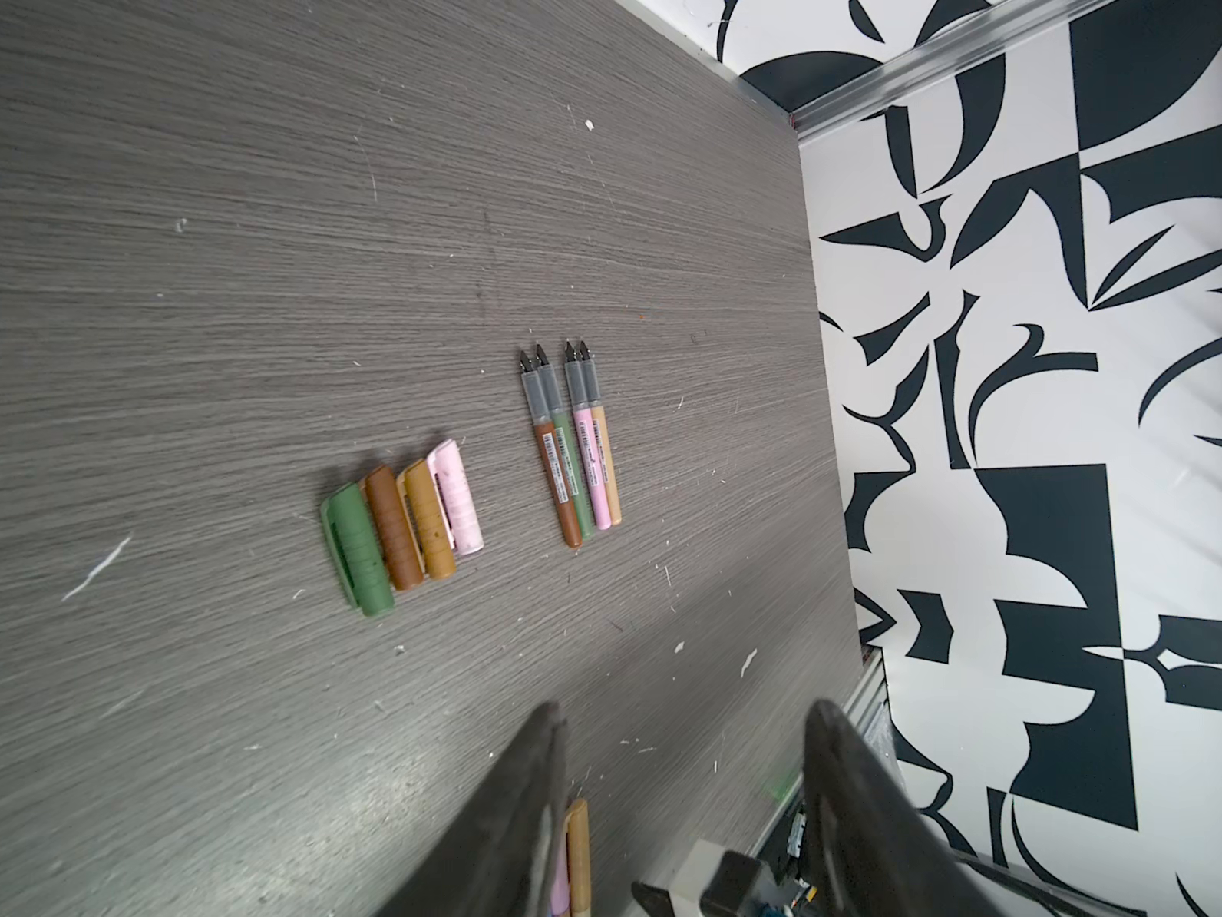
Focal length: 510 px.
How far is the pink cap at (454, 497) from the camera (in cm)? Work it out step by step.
Actual size ≈ 5.8 cm
Edges: (439, 444), (470, 554)
Size in pixels = √((470 - 439)² + (554 - 444)²) = 114 px
Distance from the camera = focal length × actual size / size in pixels = 510 × 5.8 / 114 = 25.9 cm
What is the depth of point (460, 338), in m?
0.296
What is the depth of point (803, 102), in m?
0.704
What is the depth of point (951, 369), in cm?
67.6
